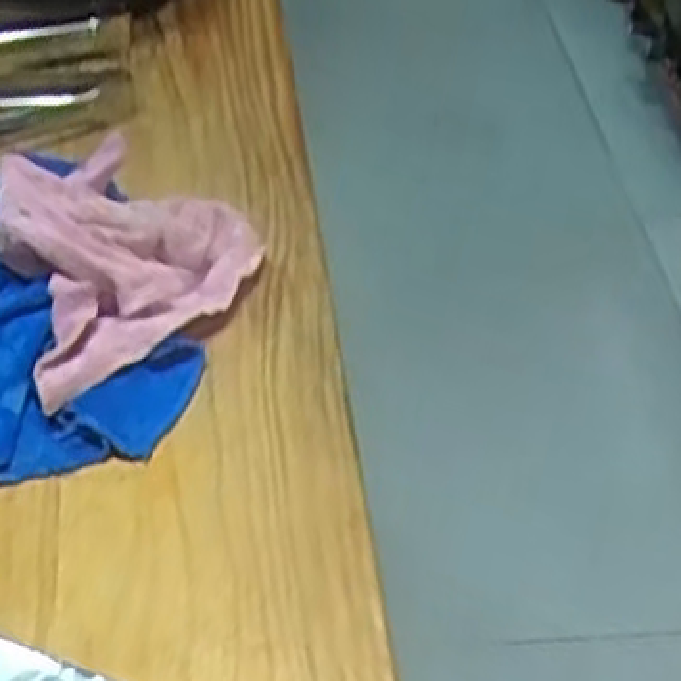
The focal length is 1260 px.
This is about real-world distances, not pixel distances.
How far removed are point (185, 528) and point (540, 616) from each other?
1.10 meters

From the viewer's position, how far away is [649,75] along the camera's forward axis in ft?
6.76

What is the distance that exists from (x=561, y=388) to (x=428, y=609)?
353 mm

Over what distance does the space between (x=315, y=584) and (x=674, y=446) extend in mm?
1218

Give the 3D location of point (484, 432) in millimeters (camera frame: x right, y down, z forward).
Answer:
(198, 128, 1761)

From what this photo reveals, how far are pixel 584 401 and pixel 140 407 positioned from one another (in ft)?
3.95

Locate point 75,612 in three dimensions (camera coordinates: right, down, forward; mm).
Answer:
(-114, 117, 529)

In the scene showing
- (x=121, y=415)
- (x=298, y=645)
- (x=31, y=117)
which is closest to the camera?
(x=298, y=645)

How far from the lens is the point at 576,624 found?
5.182 ft

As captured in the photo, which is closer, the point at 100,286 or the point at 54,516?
the point at 54,516

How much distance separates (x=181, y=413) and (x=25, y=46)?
0.30 meters

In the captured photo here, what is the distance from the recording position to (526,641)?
5.167 feet

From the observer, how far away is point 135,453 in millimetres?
592

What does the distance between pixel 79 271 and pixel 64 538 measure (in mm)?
141

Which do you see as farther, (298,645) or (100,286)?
(100,286)

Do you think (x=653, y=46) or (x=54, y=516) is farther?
(x=653, y=46)

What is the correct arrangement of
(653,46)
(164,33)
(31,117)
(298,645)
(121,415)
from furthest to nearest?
(653,46) → (164,33) → (31,117) → (121,415) → (298,645)

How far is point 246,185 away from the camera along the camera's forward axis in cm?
73.9

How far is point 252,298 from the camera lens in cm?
67.8

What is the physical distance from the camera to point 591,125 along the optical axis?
2.12 m

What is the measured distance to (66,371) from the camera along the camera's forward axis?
0.60m

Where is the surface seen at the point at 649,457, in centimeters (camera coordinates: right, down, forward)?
(40.1, 15.4, 167.7)

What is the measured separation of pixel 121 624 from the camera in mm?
524
